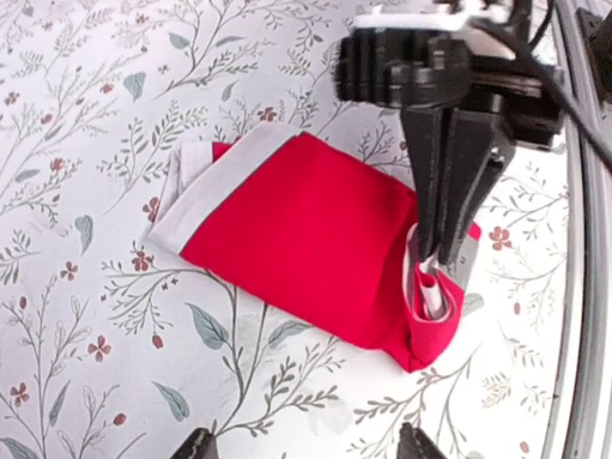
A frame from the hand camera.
Has the surface at <278, 98> got more than 44 cm of space between it and the camera? Answer yes or no. Answer: no
How far is the surface at <29, 269> from where the picture was taken in cm? Answer: 22.2 cm
How far into the scene is the surface at <491, 211>, counting from the camera in cm? Answer: 26.4 cm
At what distance from the camera does the surface at <420, 265> appear in cm? Answer: 20.4 cm
the depth at the surface at <371, 428> in cm? Answer: 19.8 cm
